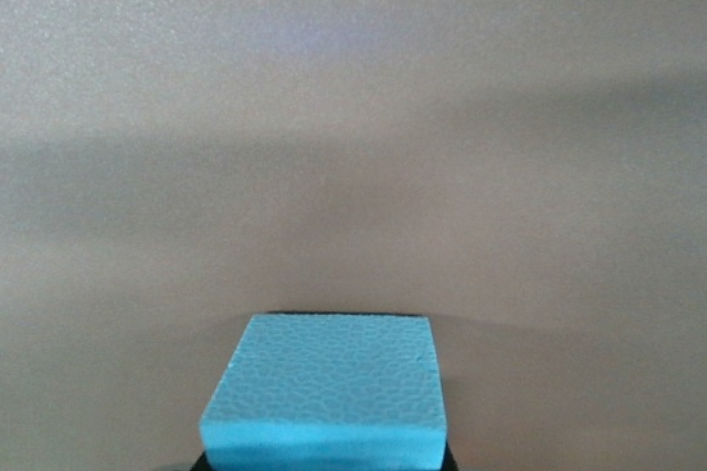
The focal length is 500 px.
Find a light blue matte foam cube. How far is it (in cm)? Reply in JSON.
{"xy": [323, 426], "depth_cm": 11.2}
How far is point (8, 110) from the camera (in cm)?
14.9
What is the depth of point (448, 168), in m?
0.149
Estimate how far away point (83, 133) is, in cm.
15.0
